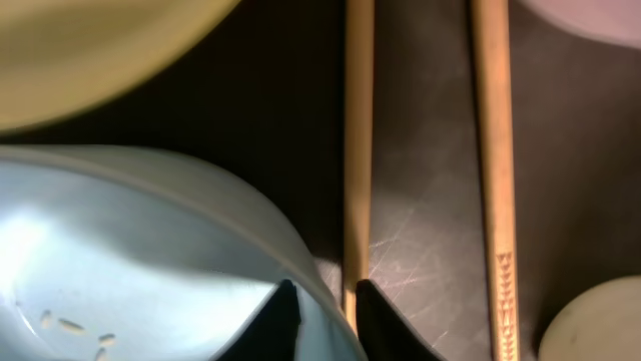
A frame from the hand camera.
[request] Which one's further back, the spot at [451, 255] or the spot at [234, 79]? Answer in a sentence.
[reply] Seen from the camera, of the spot at [451, 255] and the spot at [234, 79] the further one is the spot at [451, 255].
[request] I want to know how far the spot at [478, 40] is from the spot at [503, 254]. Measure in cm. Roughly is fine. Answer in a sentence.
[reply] In the real scene, the spot at [478, 40] and the spot at [503, 254] are separated by 7 centimeters, point to point.
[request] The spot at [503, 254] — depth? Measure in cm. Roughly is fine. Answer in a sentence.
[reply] The camera is separated from the spot at [503, 254] by 11 centimeters.
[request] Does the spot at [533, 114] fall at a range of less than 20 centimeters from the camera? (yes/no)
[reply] Yes
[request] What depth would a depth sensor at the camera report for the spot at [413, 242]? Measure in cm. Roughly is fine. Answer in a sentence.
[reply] From the viewpoint of this photo, the spot at [413, 242] is 10 centimeters away.
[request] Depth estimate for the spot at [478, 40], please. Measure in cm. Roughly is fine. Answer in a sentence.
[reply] As far as I can tell, the spot at [478, 40] is 8 centimeters from the camera.
